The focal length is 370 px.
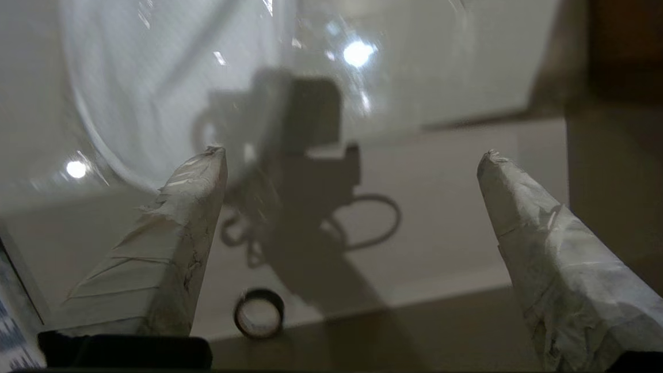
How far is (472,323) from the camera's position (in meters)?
0.446

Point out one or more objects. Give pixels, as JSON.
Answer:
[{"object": "bagged slipper", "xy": [155, 79]}]

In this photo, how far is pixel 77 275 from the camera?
0.449 m

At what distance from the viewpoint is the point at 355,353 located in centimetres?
44.3

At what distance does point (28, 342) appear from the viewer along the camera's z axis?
1.463ft

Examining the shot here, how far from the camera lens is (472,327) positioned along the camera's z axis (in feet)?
1.454

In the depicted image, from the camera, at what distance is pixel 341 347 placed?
0.450 meters
